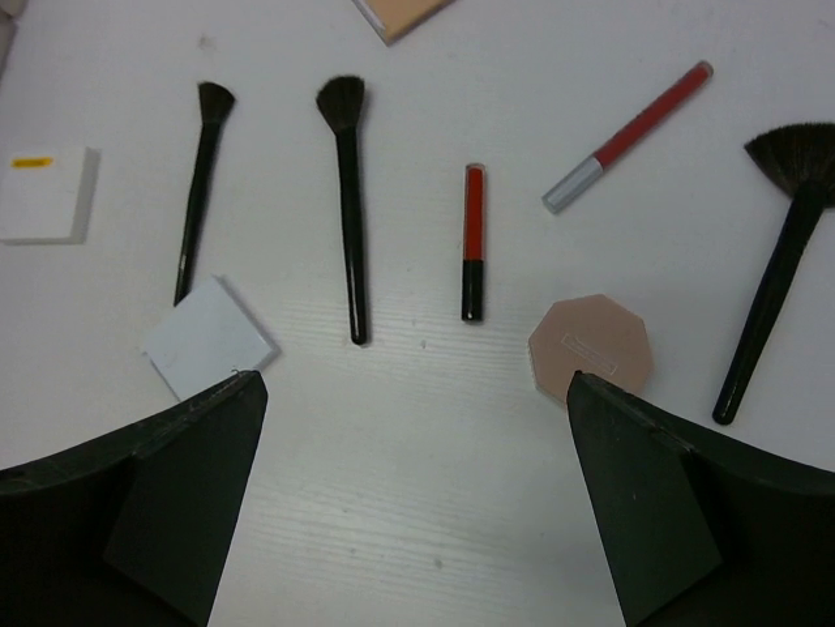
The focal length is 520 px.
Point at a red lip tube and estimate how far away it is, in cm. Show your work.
Pixel: (476, 175)
Opposite edges: (472, 322), (474, 164)
Size in pixels = √((474 − 472)² + (322 − 164)²) = 158 px
Real size ≈ 10.3 cm
Depth = focal length × real size ÷ size in pixels = 520 × 10.3 ÷ 158 = 33.9 cm
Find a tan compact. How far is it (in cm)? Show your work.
Pixel: (587, 333)
Opposite edges: (531, 354), (648, 341)
Size in pixels = √((648 − 531)² + (354 − 341)²) = 118 px
Real size ≈ 6.2 cm
Depth = focal length × real size ÷ size in pixels = 520 × 6.2 ÷ 118 = 27.3 cm
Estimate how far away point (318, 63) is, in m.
0.382
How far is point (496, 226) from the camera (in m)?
0.331
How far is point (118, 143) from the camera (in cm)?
40.6
